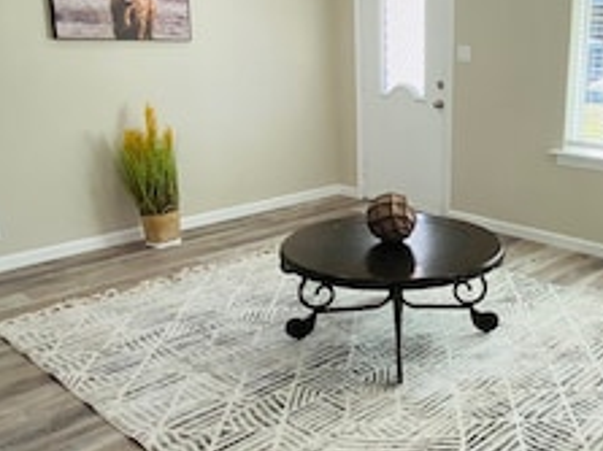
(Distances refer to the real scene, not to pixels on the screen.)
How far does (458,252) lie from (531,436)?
0.90 metres

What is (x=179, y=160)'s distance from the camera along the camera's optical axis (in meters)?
5.39

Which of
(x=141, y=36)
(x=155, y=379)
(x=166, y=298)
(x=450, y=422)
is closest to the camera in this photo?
(x=450, y=422)

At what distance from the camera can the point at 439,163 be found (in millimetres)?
5407

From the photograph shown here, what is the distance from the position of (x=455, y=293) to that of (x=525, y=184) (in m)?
1.54

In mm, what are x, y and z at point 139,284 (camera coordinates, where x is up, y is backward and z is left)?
(-332, -4447, 855)

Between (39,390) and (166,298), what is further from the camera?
(166,298)

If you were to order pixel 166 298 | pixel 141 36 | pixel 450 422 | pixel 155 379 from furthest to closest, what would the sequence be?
1. pixel 141 36
2. pixel 166 298
3. pixel 155 379
4. pixel 450 422

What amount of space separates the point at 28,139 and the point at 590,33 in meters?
3.48

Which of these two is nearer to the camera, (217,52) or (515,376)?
(515,376)

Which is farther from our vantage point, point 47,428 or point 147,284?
point 147,284

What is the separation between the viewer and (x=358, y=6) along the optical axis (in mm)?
5743

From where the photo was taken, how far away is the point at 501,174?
494cm

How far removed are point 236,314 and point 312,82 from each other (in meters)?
2.69

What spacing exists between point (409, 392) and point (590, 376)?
791mm

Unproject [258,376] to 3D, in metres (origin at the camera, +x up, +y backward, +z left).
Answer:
(-0.64, -3.23, 0.15)

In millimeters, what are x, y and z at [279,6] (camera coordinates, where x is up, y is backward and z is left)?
(1682, -5667, 112)

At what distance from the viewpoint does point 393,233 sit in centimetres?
321

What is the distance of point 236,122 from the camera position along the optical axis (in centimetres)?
562

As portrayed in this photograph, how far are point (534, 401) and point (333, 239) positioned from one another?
1196 millimetres

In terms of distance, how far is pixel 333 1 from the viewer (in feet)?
19.5

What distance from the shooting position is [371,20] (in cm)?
568

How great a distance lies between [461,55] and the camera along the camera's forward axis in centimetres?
500
